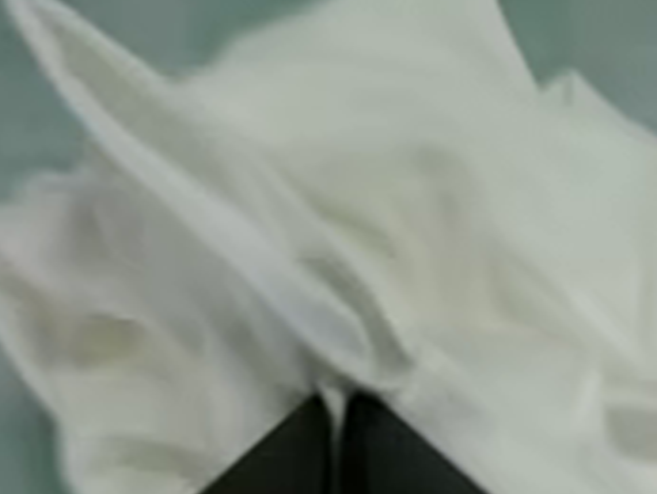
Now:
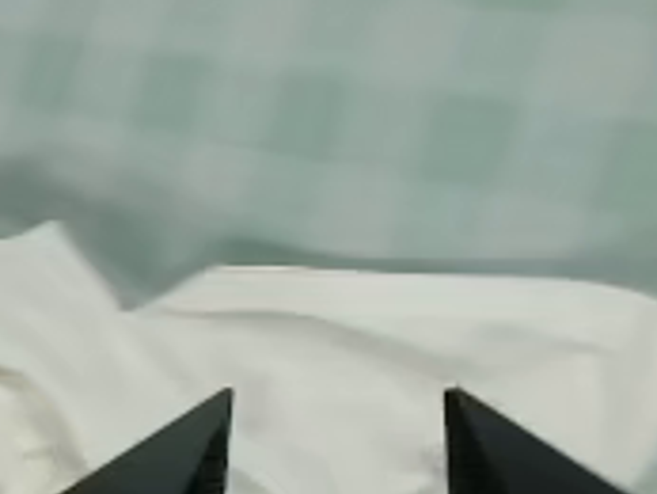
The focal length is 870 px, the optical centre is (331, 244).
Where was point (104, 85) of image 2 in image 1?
out of view
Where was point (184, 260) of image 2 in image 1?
out of view
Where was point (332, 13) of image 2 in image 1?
out of view
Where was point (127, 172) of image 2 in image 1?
out of view
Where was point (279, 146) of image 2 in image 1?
out of view
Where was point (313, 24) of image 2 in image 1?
out of view
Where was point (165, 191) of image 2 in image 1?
out of view
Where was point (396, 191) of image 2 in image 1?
out of view
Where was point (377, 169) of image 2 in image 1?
out of view
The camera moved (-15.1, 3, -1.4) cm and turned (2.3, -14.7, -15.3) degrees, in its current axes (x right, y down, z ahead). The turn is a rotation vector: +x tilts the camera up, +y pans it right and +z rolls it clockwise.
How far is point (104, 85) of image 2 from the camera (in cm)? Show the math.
In image 1: out of view, so can't triangulate
Estimated depth: about 46.2 cm
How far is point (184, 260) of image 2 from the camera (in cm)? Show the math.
In image 1: out of view, so can't triangulate
Estimated depth: about 43.9 cm
